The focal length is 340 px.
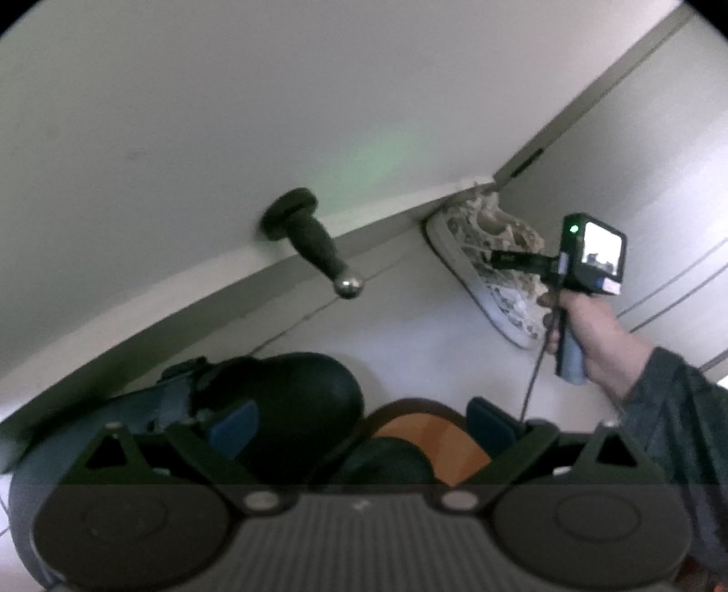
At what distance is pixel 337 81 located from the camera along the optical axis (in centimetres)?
12.8

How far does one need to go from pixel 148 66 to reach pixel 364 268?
0.33 meters

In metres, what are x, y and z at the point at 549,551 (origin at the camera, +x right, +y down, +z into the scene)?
(0.031, 0.038, 0.037)

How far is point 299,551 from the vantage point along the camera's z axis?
42mm

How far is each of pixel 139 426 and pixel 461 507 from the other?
160 mm

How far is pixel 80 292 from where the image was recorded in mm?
111

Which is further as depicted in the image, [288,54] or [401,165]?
[401,165]

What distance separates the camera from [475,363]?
0.41 m

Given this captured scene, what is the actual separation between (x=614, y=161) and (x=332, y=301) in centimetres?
69.4

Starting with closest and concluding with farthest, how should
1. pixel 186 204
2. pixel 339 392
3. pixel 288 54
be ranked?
pixel 288 54, pixel 186 204, pixel 339 392

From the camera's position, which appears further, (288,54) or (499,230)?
(499,230)

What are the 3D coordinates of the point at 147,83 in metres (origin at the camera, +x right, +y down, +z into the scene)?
(-0.063, -0.069, 0.065)

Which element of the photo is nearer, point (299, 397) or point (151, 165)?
point (151, 165)

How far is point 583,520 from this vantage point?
0.04m

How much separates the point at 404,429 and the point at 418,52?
0.984ft

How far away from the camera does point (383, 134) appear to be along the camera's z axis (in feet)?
0.68

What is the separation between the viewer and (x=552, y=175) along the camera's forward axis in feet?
2.04

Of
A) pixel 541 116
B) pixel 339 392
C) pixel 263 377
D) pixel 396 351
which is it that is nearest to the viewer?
pixel 263 377

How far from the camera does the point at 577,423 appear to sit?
0.52 m

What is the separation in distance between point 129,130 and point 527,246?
54.1 centimetres

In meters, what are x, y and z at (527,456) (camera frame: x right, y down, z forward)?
(0.043, 0.036, 0.072)

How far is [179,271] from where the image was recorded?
6.64 inches

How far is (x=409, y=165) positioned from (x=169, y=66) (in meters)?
0.27
